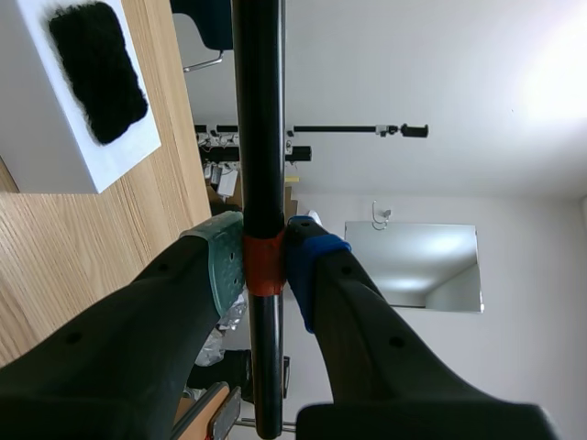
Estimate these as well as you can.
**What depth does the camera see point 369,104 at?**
181.0 cm

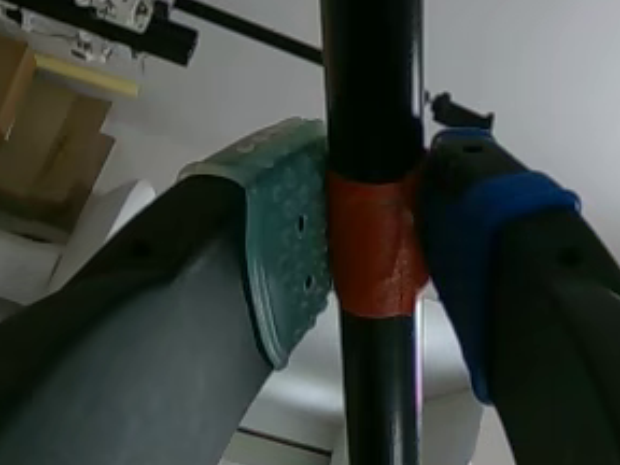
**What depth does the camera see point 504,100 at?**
194.7 cm

